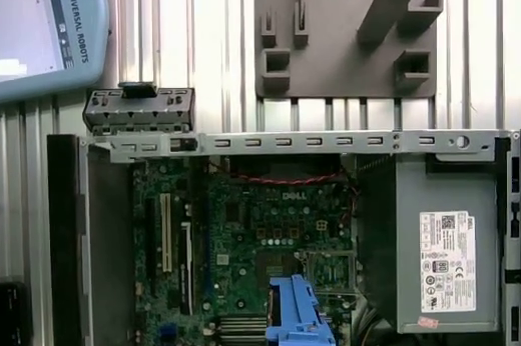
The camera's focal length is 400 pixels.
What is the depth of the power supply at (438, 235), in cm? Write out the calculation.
Physical size: about 12.8 cm
Edge pixels: (437, 330), (440, 163)
Size in pixels = sqrt((440 - 437)^2 + (330 - 163)^2) = 167 px
Depth = focal length * physical size / size in pixels = 400 * 12.8 / 167 = 30.7 cm
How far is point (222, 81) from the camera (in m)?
0.45
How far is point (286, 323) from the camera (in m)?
0.16
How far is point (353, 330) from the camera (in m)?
0.45
